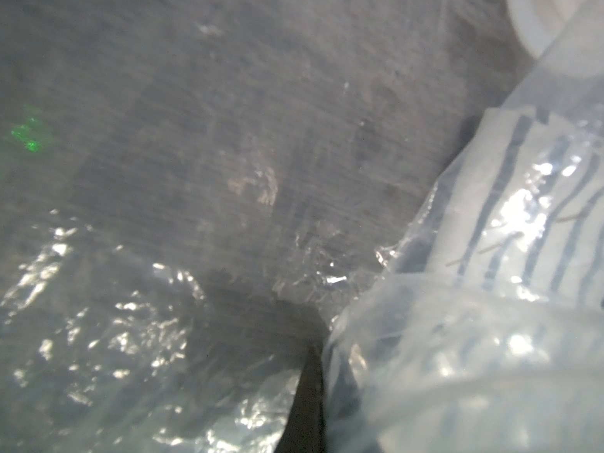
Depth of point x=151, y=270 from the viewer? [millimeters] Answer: Approx. 81 millimeters.
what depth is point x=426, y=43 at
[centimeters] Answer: Approx. 8.3 centimeters.
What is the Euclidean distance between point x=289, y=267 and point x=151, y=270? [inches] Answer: Approx. 1.7 inches.
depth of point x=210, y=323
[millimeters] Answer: Approx. 89 millimeters.
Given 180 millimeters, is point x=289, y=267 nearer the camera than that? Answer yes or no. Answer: Yes.
